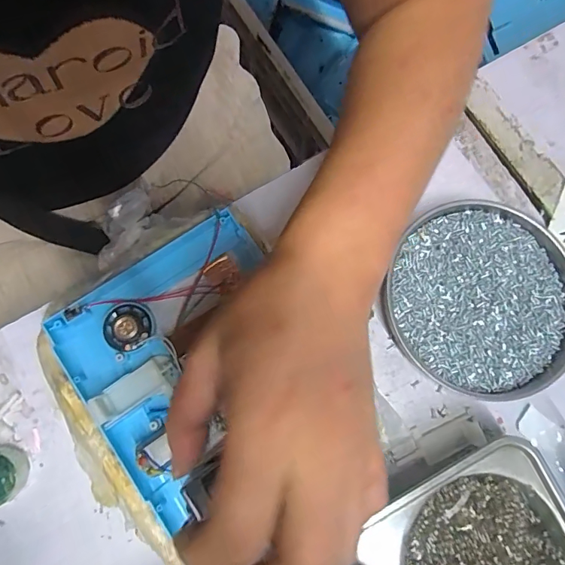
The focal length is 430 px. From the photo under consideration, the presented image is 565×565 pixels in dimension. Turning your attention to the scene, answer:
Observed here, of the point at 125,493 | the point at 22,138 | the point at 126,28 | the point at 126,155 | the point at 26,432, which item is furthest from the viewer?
the point at 126,155

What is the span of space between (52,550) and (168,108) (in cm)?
32.3

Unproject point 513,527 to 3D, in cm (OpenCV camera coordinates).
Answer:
(13.5, 14.3, 25.5)

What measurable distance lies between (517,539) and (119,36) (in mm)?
338

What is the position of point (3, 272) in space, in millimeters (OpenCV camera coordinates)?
(-231, -9, 359)

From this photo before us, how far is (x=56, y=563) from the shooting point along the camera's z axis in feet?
0.896

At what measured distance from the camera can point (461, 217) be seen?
316 mm

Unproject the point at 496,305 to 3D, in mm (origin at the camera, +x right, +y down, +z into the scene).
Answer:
(157, 16, 312)

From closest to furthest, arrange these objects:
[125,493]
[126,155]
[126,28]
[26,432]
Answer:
[126,28]
[125,493]
[26,432]
[126,155]

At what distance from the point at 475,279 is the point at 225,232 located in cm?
18.5

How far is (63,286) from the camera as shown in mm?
356

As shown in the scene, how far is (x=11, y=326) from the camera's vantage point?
0.297 m

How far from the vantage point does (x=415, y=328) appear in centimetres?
30.5

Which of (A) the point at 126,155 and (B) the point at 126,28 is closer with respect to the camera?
(B) the point at 126,28

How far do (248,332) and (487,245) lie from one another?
222mm

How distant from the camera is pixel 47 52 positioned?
173 millimetres

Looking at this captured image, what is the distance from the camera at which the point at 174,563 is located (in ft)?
0.795

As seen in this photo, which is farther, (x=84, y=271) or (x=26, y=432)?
(x=84, y=271)

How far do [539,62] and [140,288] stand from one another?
37.7 cm

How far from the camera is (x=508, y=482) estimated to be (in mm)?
258

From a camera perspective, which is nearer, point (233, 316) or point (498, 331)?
point (233, 316)

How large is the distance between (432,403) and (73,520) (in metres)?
0.248

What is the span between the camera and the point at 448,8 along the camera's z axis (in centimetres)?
23.0
